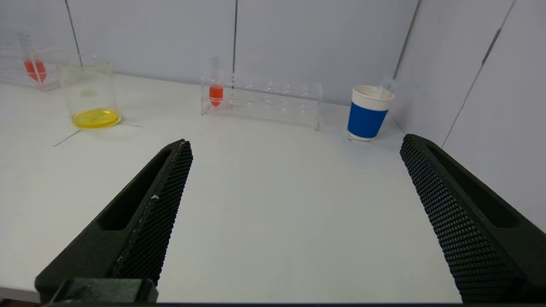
What would the blue paper cup measure tip to tip, in inches? Digits only.
Answer:
4.4
How wide is the blue paper cup where the fingers would close on it, in inches? Digits only.
Answer:
2.5
